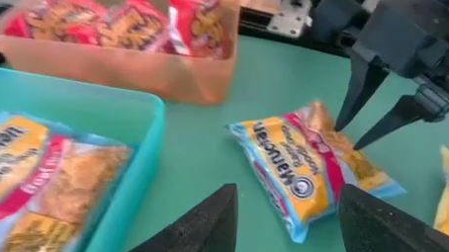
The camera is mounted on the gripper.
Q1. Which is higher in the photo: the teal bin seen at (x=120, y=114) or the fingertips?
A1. the teal bin seen at (x=120, y=114)

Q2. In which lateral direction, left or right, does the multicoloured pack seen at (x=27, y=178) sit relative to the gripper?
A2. left

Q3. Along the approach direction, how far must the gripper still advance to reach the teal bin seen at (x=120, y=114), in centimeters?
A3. 18.4 centimeters

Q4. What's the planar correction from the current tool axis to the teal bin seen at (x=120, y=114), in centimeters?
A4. left by 13.8 centimeters, down by 2.0 centimeters

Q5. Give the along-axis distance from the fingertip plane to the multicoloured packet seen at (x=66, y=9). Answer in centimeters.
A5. 30.7 centimeters

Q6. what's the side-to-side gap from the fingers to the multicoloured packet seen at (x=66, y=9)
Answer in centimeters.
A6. left by 23.9 centimeters

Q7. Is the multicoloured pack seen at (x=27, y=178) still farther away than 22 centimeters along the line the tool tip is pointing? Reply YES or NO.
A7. NO

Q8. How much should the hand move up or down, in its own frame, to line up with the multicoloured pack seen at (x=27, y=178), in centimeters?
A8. down by 5.0 centimeters

